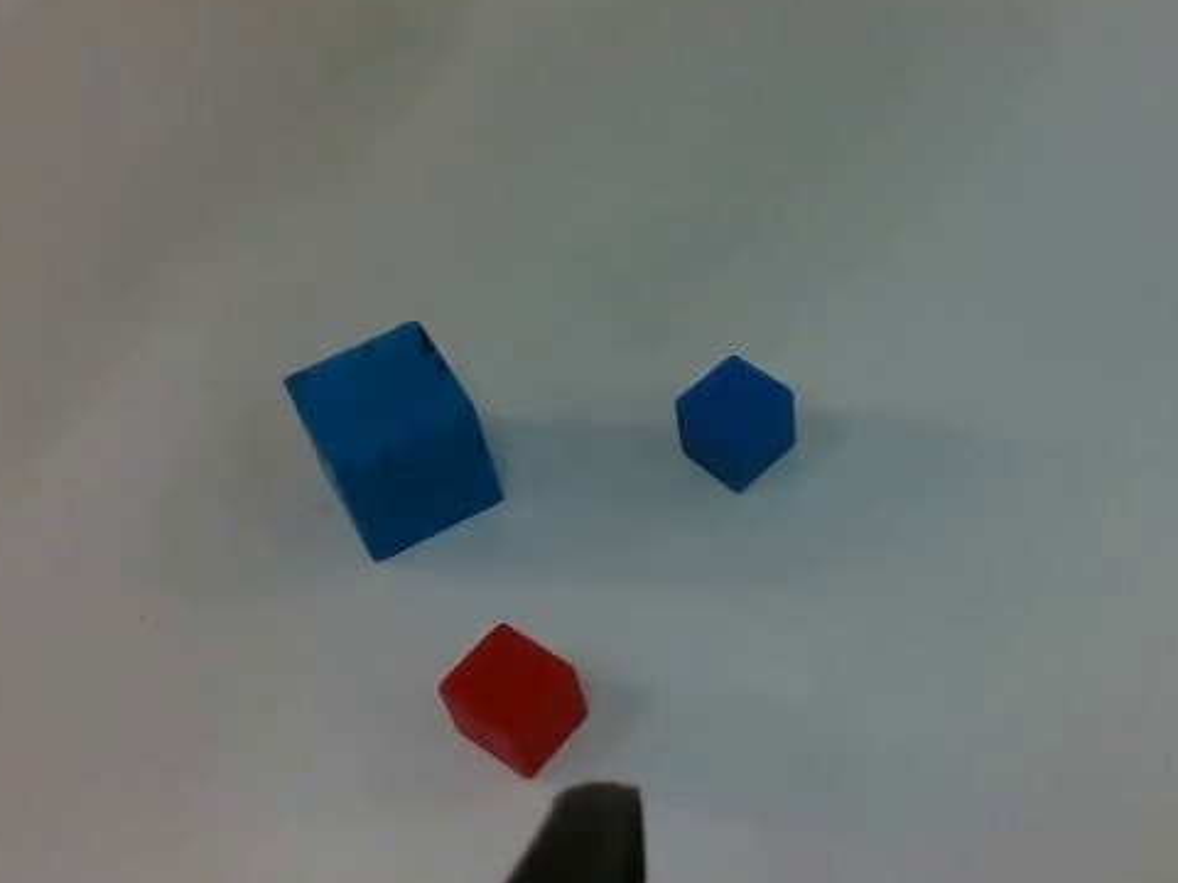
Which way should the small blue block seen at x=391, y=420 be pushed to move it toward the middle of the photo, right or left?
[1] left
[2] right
2

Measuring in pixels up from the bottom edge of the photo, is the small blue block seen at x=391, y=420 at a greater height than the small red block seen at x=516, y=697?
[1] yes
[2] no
1

